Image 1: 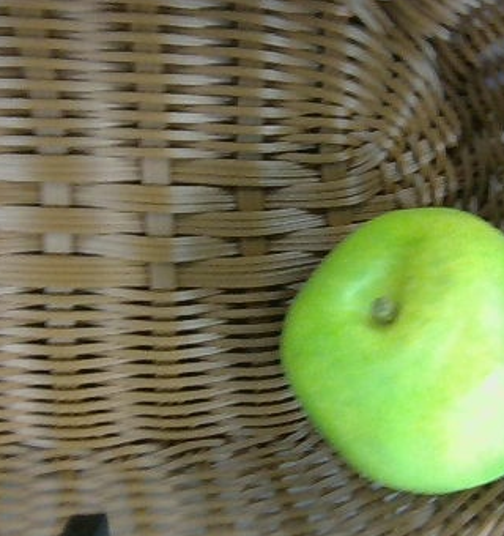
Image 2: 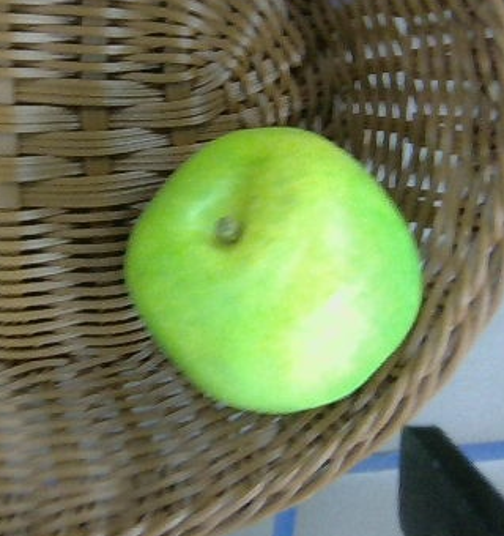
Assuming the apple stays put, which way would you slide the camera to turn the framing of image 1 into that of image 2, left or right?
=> Right.
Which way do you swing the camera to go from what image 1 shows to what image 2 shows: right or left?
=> Right.
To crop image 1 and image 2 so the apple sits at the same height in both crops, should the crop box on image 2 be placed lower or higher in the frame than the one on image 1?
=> Higher.
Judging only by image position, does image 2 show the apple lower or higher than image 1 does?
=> Higher.
